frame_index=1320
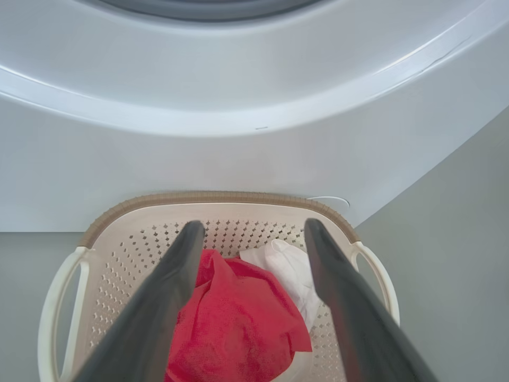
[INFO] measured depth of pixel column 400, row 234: 50cm
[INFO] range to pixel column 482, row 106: 20cm
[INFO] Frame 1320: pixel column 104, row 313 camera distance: 22cm
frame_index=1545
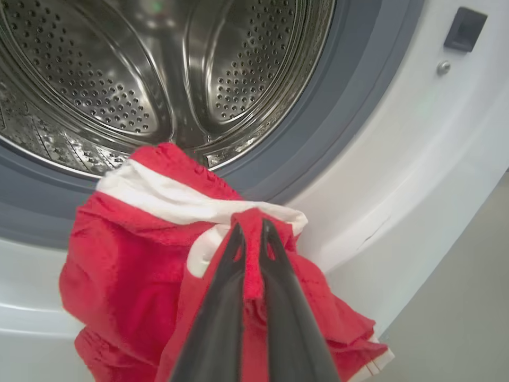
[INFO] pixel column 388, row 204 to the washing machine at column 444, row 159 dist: 5cm
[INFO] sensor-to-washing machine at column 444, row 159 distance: 19cm
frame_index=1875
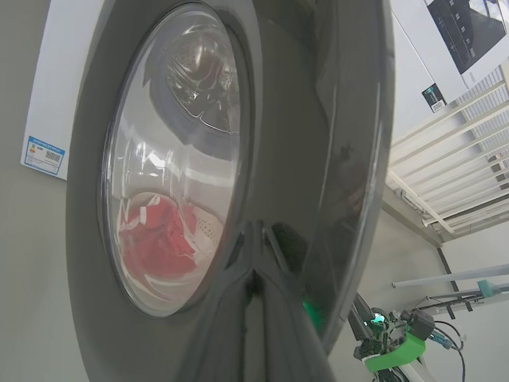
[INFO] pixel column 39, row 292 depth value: 51cm
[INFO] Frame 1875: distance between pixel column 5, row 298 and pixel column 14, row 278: 4cm
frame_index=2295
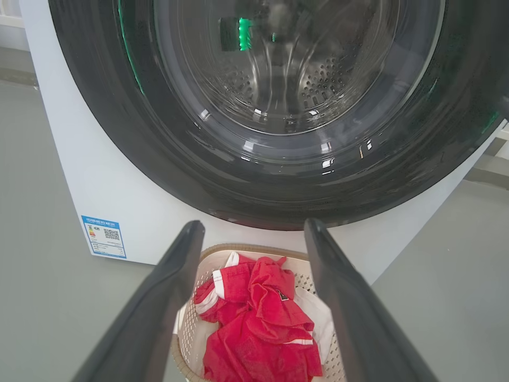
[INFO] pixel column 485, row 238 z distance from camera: 93cm
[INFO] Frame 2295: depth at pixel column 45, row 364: 34cm
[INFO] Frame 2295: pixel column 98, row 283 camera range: 45cm
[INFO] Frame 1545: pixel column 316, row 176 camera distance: 20cm
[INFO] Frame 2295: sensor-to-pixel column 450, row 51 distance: 28cm
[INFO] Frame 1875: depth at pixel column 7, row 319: 45cm
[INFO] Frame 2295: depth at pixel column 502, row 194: 129cm
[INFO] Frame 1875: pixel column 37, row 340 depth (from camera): 47cm
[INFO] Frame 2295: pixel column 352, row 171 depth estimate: 37cm
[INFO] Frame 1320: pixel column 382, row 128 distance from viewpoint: 23cm
